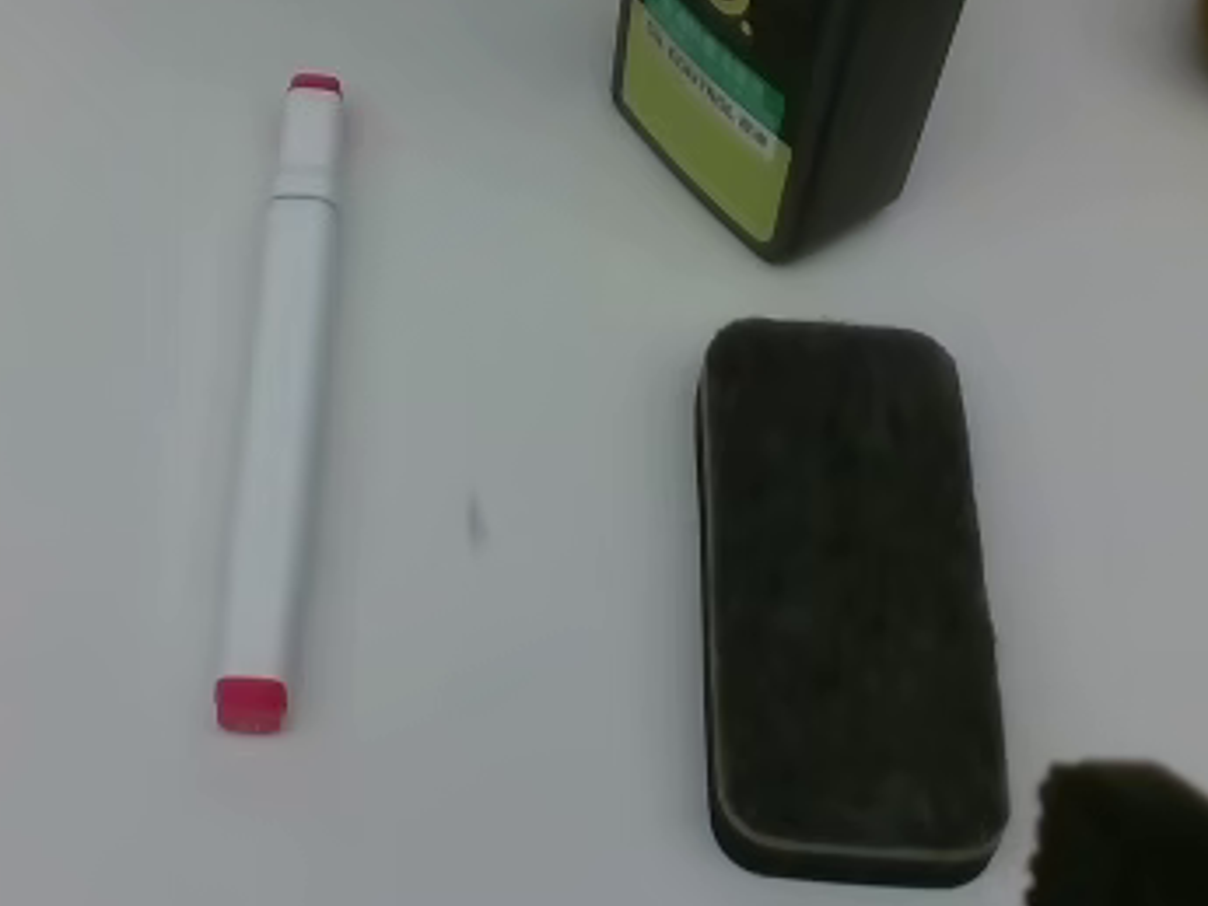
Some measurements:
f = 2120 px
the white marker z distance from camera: 42.1 cm
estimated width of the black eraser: 5.1 cm
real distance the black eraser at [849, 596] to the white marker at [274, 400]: 11.7 cm
